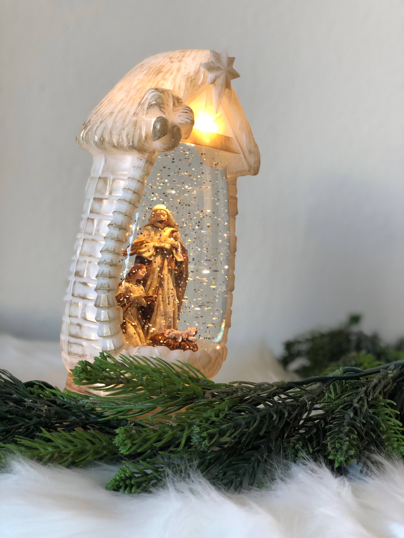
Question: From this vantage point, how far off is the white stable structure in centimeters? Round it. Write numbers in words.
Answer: forty-six centimetres

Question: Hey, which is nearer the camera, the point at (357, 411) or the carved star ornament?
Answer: the point at (357, 411)

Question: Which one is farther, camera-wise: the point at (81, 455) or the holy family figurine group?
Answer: the holy family figurine group

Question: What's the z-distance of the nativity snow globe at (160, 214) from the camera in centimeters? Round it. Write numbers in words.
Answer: forty-eight centimetres

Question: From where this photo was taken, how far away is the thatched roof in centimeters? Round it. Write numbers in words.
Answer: forty-seven centimetres

